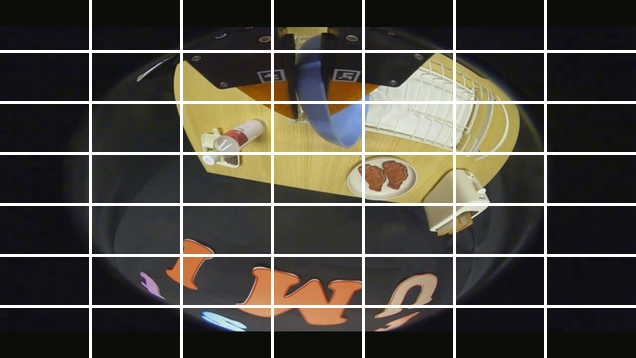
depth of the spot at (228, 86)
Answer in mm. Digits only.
72
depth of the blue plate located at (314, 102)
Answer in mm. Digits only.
103
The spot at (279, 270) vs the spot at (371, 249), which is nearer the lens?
spot at (279, 270)
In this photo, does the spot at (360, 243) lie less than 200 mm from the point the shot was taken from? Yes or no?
No.
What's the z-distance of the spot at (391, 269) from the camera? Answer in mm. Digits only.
383
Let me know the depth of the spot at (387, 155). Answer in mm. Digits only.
375
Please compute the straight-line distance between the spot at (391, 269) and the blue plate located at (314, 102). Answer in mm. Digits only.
553
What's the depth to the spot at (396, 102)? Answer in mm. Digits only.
266
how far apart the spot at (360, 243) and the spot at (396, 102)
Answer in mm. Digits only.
461
